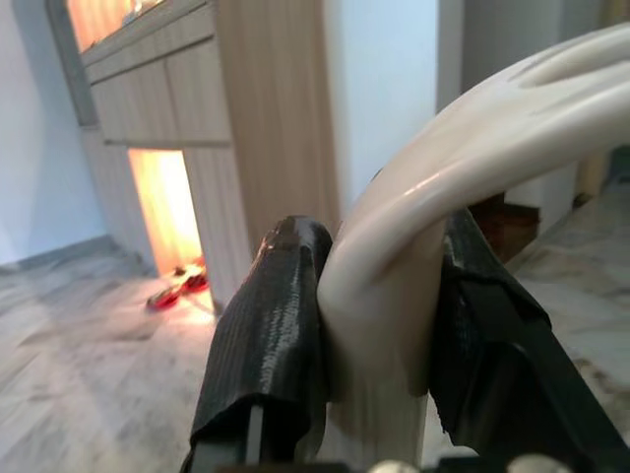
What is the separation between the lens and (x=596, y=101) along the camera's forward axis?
6.3 cm

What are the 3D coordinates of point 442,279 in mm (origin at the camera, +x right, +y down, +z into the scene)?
(21, 8, 64)

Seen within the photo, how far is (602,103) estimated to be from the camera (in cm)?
6.2

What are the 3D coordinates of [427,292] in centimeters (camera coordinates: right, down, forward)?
(1.7, 0.9, 6.1)

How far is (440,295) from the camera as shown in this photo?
0.212 feet

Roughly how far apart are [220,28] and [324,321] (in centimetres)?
119.7

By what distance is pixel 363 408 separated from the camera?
74 millimetres

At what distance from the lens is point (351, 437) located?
0.254 ft

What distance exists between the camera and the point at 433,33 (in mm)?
1082

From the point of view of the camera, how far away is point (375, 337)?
6.5 centimetres

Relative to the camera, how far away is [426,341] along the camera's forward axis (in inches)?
2.64

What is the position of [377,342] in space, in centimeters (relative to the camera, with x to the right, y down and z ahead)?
(1.0, 1.8, 6.5)

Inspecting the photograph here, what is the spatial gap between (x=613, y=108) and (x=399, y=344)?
50 millimetres

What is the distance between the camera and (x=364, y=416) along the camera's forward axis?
7.5cm
